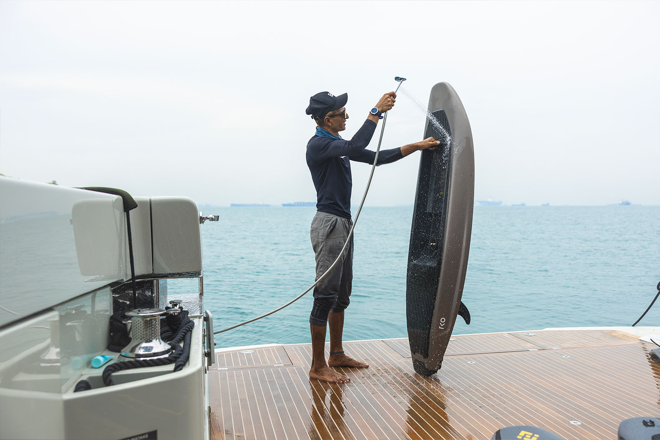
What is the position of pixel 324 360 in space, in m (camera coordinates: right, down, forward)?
(-0.03, 0.80, 2.77)

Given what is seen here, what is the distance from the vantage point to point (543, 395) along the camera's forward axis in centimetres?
260

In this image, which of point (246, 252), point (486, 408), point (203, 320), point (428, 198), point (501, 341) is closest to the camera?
point (203, 320)

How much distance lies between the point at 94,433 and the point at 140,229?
39.5 inches

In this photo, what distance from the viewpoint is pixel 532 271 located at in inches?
856

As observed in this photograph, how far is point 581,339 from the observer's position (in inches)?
149

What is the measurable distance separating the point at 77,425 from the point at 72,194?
1.68 feet

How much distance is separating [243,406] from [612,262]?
27.4 m

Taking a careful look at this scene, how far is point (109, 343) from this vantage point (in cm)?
144

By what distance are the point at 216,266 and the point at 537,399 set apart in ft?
65.2

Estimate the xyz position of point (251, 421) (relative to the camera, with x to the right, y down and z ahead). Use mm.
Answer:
(-361, 925, 2244)

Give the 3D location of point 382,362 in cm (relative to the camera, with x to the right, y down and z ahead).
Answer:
(33, 91, 312)

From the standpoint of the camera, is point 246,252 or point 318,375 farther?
point 246,252

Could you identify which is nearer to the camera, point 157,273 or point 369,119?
point 157,273

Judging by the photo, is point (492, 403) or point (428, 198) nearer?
point (492, 403)

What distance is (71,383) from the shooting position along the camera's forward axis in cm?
109

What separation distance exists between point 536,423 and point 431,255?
1.05 metres

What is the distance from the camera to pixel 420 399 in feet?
8.25

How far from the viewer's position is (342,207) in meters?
2.83

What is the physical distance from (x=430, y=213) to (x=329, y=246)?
0.69 m

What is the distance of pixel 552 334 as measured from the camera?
394 cm

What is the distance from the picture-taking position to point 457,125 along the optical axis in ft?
9.52

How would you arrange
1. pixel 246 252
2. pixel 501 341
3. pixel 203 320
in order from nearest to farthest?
pixel 203 320 < pixel 501 341 < pixel 246 252
